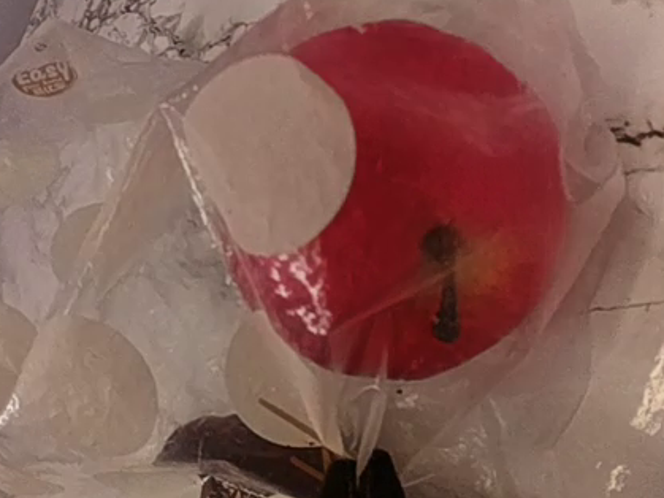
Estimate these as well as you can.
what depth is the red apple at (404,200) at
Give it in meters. Approximately 0.086 meters.
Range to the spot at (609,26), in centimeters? Approximately 12.7 centimeters.
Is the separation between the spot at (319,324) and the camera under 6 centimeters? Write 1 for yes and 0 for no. 0
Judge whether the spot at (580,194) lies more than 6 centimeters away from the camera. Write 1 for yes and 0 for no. 1
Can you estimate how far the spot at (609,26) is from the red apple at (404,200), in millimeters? Approximately 92 millimeters.
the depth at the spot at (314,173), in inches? Approximately 3.2 inches.
